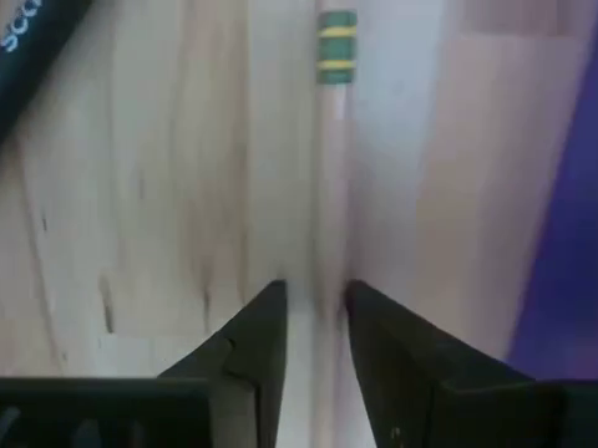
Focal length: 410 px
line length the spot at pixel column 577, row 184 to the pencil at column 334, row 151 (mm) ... 60
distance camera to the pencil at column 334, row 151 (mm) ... 99
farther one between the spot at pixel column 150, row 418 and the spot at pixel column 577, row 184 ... spot at pixel column 577, row 184
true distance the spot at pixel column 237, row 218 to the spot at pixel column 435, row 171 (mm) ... 51
